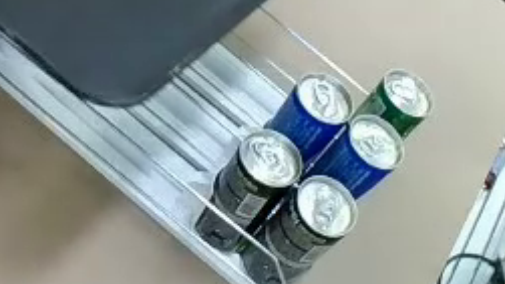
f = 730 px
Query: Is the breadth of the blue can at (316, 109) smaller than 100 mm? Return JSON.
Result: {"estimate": true}
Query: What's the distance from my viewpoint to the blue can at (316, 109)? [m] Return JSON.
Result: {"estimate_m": 0.572}
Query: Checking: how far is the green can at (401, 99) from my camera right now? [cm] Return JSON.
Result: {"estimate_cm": 61.3}
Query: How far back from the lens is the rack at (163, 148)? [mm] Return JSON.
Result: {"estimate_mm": 670}
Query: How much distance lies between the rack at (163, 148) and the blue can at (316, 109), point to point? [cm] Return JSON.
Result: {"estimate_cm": 16.3}
